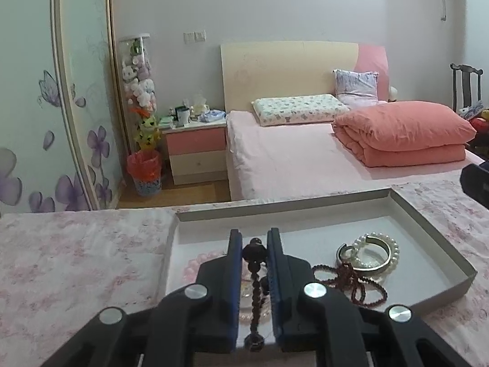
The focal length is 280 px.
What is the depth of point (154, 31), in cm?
191.2
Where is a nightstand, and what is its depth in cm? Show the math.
Position in the image: (196, 147)
Opposite edges: (193, 121), (200, 182)
Span in pixels = √((200 - 193)² + (182 - 121)²) = 61 px
Real span ≈ 46.3 cm
Depth = focal length · real span / span in pixels = 280 · 46.3 / 61 = 212.5 cm
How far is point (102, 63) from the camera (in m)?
1.728
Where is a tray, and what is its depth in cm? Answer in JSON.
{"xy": [432, 275], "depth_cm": 26.0}
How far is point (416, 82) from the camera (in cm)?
238.2
